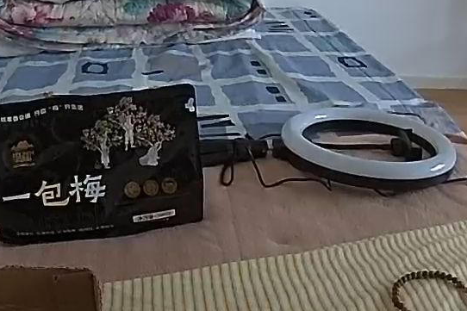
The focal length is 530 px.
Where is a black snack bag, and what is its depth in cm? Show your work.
Position in the image: (72, 166)
Opposite edges: (85, 95), (98, 236)
Size in the image = sqrt((98 - 85)^2 + (236 - 95)^2) = 142 px
Real size: about 15.1 cm
Distance = focal length * real size / size in the image = 530 * 15.1 / 142 = 56.4 cm
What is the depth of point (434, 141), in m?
0.748
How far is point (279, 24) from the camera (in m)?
1.497
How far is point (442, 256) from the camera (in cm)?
53.9
